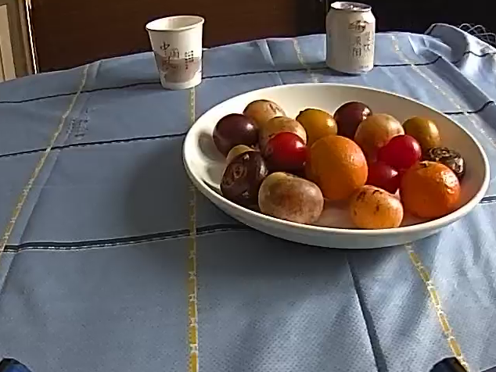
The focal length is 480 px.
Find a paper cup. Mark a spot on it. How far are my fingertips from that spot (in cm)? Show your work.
Where the fingertips would meet: pixel (227, 356), depth ≈ 13.1 cm
Paper cup: pixel (177, 34), depth ≈ 54.8 cm
Forward = object depth - fingertip depth = 54.8 - 13.1 = 41.7 cm
Right of the fingertips ≈ -6.2 cm
Down from the fingertips ≈ -27.2 cm
Total distance = √(forward² + right² + down²) = √(41.7² + (-6.2)² + (-27.2)²) = 50.2 cm
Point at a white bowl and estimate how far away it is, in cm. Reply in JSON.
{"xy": [333, 232], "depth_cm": 29.6}
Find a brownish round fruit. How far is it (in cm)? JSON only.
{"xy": [372, 211], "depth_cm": 31.2}
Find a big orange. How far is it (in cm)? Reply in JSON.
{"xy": [429, 186], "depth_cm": 32.5}
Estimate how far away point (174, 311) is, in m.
0.303
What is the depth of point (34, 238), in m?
0.369
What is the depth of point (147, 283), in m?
0.325
